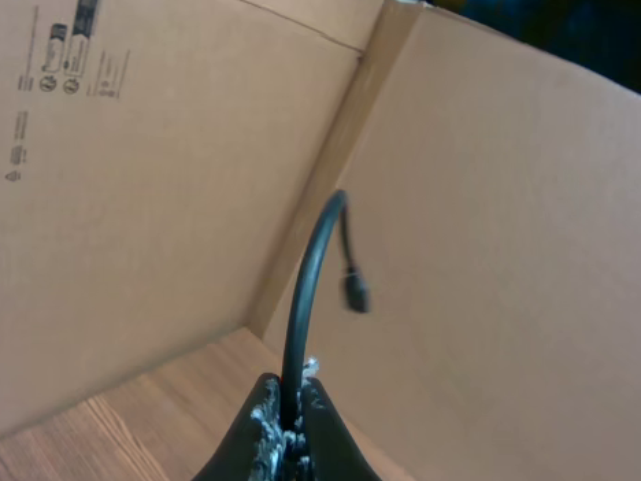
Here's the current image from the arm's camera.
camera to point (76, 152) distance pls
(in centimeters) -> 47.8 cm
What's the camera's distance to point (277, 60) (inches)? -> 26.0 in
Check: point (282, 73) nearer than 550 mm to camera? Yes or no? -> no
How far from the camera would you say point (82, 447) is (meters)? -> 0.663 m
